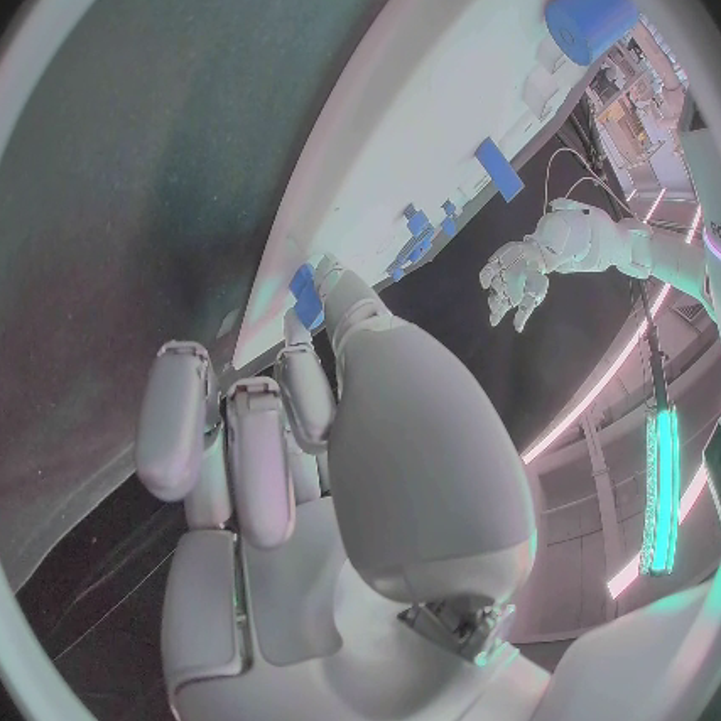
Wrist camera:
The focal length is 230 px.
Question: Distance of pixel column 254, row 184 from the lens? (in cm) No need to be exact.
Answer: 6

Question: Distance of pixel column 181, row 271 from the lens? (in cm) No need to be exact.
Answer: 6

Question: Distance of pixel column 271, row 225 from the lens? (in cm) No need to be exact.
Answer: 8

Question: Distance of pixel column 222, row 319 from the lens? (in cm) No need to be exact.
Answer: 11

